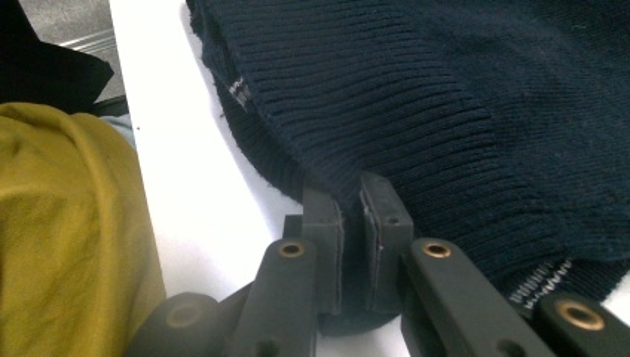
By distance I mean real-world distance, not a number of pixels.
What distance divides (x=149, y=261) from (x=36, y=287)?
2.20 inches

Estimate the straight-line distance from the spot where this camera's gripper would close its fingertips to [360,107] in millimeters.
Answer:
32

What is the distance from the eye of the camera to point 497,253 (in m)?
0.095

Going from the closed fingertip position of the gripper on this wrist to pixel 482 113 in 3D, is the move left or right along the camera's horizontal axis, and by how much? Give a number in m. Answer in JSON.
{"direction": "right", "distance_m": 0.053}

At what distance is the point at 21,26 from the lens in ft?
1.088

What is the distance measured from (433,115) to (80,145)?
0.851 feet

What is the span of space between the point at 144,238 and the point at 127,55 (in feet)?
0.375

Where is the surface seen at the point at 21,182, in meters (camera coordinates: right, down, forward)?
(-0.180, 0.003, 0.197)

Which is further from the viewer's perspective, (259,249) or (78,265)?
(78,265)

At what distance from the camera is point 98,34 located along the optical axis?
45.82 inches

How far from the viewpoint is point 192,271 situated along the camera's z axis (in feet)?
0.426

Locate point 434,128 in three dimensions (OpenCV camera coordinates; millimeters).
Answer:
(41, -17, 111)

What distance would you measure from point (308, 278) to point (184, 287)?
86mm

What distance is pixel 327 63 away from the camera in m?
0.126

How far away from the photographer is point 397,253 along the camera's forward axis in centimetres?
7.7

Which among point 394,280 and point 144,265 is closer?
point 394,280

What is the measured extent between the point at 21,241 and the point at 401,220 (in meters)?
0.210

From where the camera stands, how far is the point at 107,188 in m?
0.221

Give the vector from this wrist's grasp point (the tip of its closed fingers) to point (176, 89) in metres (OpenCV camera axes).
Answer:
(-0.079, -0.051, 0.051)

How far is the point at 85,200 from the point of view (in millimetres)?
209

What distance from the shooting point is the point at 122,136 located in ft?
0.927

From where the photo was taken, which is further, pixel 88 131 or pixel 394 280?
pixel 88 131

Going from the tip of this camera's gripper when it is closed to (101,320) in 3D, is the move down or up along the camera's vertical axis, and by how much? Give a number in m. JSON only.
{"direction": "down", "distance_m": 0.071}

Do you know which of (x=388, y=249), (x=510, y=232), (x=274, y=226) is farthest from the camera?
(x=274, y=226)

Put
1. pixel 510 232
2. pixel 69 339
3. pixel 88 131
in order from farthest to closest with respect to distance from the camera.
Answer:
pixel 88 131, pixel 69 339, pixel 510 232

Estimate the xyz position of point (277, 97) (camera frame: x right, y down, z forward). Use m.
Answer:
(-0.013, -0.027, 0.109)

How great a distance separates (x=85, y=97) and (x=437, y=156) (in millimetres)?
421
